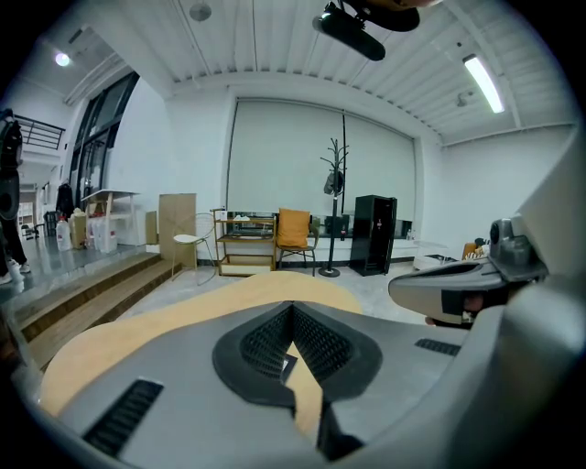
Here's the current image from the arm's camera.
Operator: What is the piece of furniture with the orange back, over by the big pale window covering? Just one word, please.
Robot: Chair
Operator: Depth reading at the coat rack @ 334,183? Give it in feet.
Robot: 5.4
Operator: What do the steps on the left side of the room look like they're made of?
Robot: The steps appear to be made of wood.
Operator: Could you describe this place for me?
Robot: This is a bright indoor space with white walls, a ribbed white ceiling and a large pale blind along the far wall. Several pieces of furniture stand in front of it, and low steps on the left lead up to a raised area with bags and boxes. In the foreground, grey gripper parts with dark textured pads hover over a light wood-coloured surface.
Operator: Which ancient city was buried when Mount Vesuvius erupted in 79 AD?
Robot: The Roman city of Pompeii was buried by that eruption, along with nearby towns such as Herculaneum.
Operator: Could you check if the surface at 395,145 is closer to the camera than 15 feet?
Robot: yep
Operator: For this image, determine the depth of the black cabinet @ 374,234. Give it in feet.
Robot: 5.8
